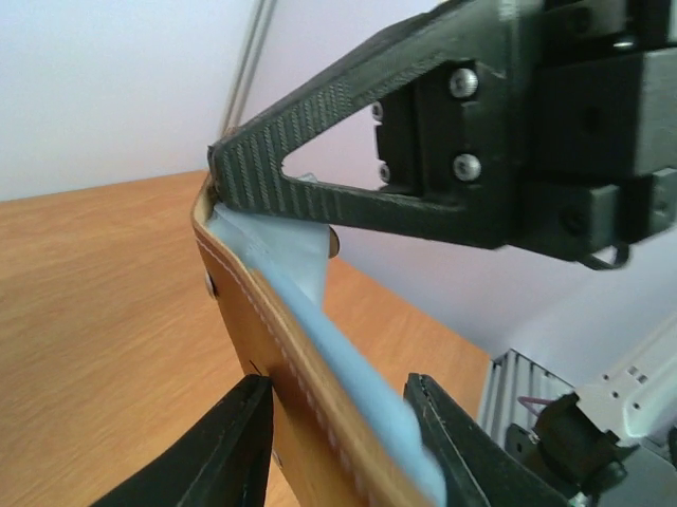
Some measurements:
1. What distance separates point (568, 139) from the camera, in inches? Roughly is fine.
4
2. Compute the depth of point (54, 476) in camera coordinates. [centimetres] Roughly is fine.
33
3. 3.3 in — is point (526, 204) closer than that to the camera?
No.
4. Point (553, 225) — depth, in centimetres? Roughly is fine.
11
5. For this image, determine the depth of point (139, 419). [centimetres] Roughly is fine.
39
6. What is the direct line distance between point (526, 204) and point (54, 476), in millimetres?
400
